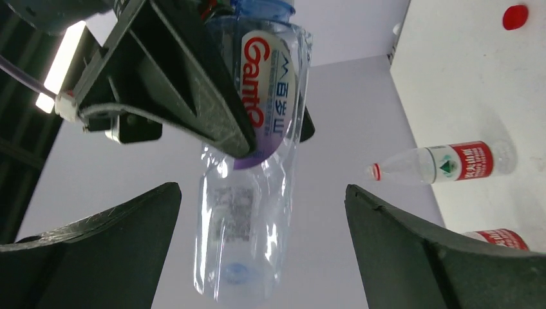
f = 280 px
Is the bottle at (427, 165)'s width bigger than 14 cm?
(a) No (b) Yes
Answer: (a) No
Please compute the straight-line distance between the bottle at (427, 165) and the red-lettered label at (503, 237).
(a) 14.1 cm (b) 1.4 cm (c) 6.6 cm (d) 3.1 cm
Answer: (a) 14.1 cm
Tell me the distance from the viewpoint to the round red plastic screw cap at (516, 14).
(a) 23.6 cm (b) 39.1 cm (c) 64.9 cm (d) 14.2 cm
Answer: (b) 39.1 cm
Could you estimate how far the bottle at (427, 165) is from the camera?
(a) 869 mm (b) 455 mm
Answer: (b) 455 mm
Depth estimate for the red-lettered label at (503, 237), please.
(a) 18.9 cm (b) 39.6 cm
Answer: (b) 39.6 cm
